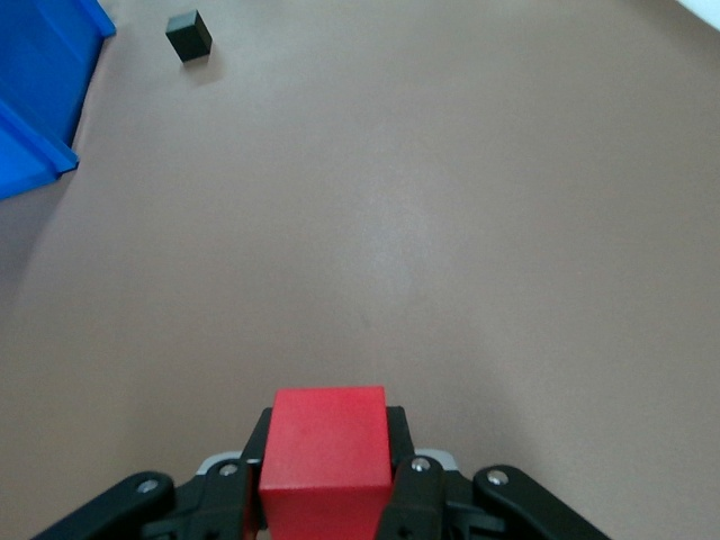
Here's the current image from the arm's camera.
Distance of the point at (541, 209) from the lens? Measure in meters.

0.277

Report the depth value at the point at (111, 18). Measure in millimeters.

618

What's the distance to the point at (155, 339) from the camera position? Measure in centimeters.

29.1

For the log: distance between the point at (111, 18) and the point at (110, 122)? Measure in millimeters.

272

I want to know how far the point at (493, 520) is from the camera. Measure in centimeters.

10.1

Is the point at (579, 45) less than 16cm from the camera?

no

